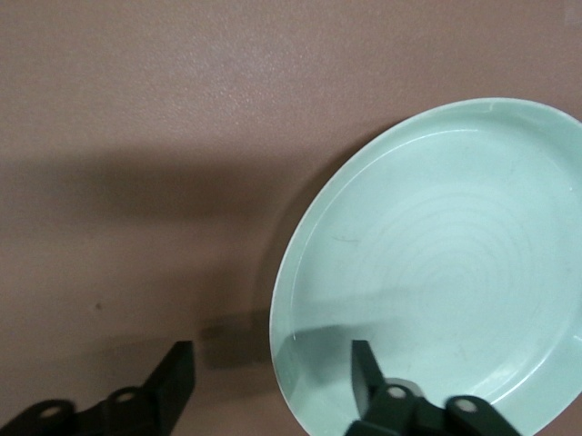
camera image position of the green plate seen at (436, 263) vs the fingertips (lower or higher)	higher
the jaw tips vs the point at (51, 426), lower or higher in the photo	higher
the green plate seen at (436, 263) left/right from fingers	78 millimetres right
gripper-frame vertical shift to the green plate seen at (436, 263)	42 millimetres up
